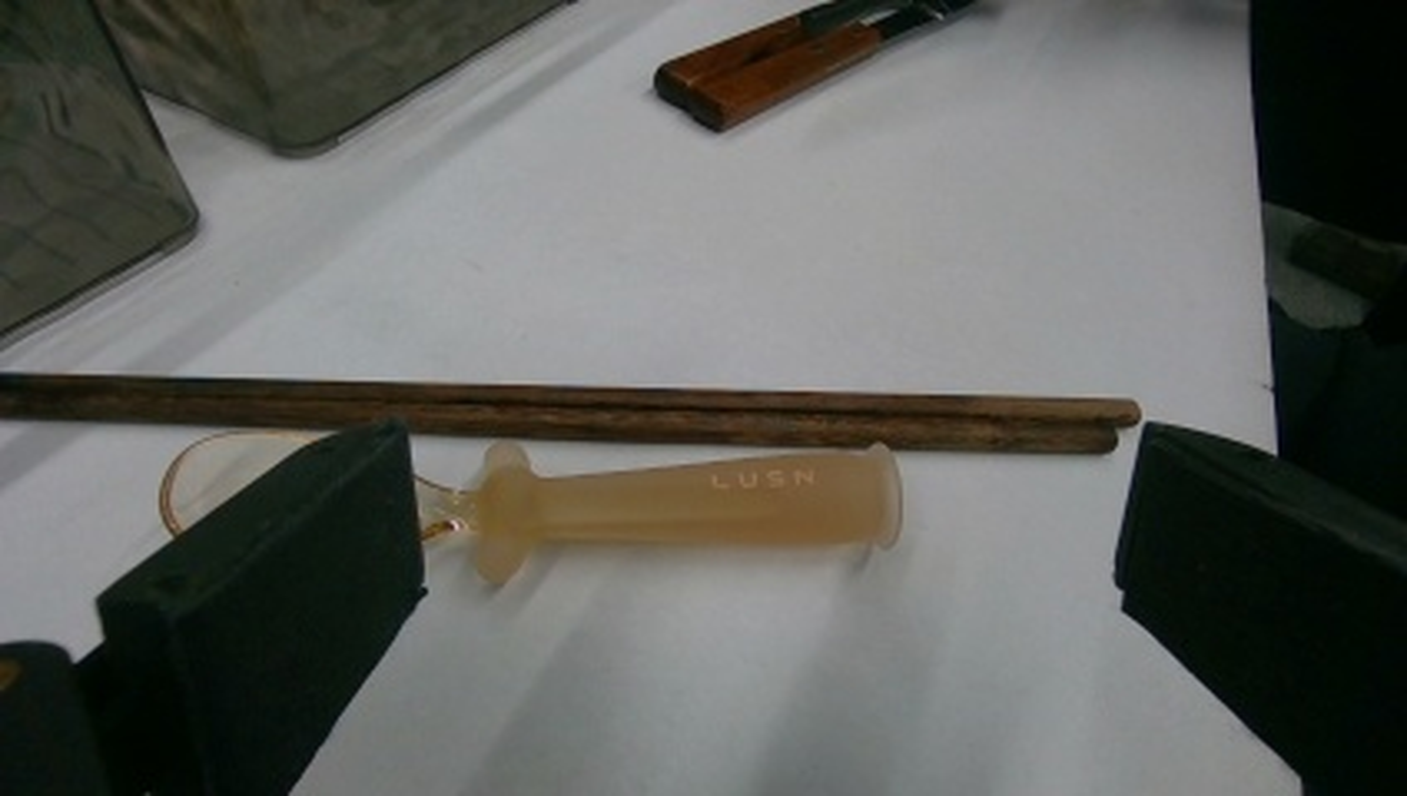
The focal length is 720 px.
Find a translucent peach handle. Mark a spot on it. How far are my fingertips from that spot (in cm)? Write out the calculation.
Where the fingertips would meet: at (765, 446), depth ≈ 11.4 cm
Translucent peach handle: at (804, 499), depth ≈ 13.6 cm
Forward = object depth - fingertip depth = 13.6 - 11.4 = 2.2 cm
Right of the fingertips ≈ 0.9 cm
Down from the fingertips ≈ 1.1 cm
Total distance = √(forward² + right² + down²) = √(2.2² + 0.9² + 1.1²) = 2.6 cm
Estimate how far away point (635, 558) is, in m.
0.141
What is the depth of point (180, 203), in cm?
17.2
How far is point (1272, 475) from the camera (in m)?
0.070
